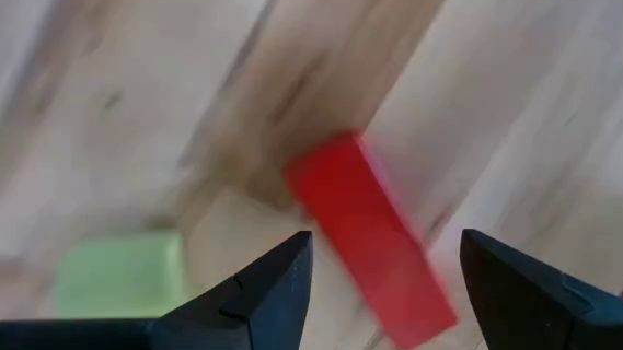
Q: For the deep red bar to have a larger x coordinate than the yellow-green block at (123, 273), which way must the x-axis increase across the image: left or right? Return JSON.
A: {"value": "right"}
Q: If you index the photo as a matrix with rows counted from the top, does the deep red bar sit in a later row than the yellow-green block at (123, 273)? Return JSON.
A: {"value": "no"}
Q: Which side of the deep red bar needs a block so the yellow-green block at (123, 273) can't slide sideways into it, left or right, from the camera's view? Return JSON.
A: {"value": "left"}
Q: Rotate this image 180 degrees: would the yellow-green block at (123, 273) then appear lower than the deep red bar? Return JSON.
A: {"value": "no"}
